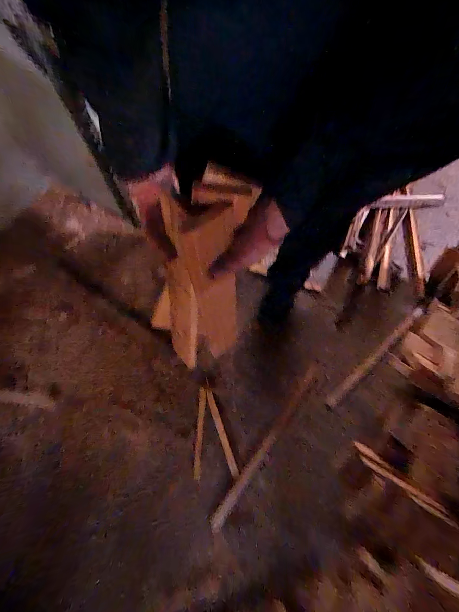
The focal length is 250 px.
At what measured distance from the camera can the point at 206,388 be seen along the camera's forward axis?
73.0 cm

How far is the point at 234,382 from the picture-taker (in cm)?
74.5

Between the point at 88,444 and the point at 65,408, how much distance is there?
11.8 centimetres

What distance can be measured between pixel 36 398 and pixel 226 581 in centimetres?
62.7

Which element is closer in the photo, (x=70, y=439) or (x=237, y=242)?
(x=237, y=242)

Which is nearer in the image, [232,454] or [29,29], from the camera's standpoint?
[29,29]

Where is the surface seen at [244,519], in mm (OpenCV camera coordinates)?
(38, 532, 628)

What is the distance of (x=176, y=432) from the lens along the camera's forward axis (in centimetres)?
70.7

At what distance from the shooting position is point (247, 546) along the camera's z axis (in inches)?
23.36

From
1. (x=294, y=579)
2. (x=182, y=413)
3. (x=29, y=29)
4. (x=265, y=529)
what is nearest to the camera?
(x=29, y=29)

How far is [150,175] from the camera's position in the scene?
36.4cm

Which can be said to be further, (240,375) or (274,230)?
(240,375)

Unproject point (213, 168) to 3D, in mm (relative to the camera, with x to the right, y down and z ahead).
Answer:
(-22, -186, 342)

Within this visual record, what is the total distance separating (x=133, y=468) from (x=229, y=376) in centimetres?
33.9

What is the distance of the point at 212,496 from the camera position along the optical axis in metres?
0.642

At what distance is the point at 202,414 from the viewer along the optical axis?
2.308 ft

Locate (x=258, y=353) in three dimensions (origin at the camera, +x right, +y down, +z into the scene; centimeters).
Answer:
(8.8, 14.6, 77.8)

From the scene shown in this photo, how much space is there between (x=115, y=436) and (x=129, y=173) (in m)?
0.645

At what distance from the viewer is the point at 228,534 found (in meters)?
0.609

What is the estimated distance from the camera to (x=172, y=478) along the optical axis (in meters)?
0.655

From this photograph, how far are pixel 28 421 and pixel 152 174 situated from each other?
2.190ft

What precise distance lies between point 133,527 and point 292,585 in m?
0.365

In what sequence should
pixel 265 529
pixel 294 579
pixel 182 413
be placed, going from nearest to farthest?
pixel 294 579 < pixel 265 529 < pixel 182 413
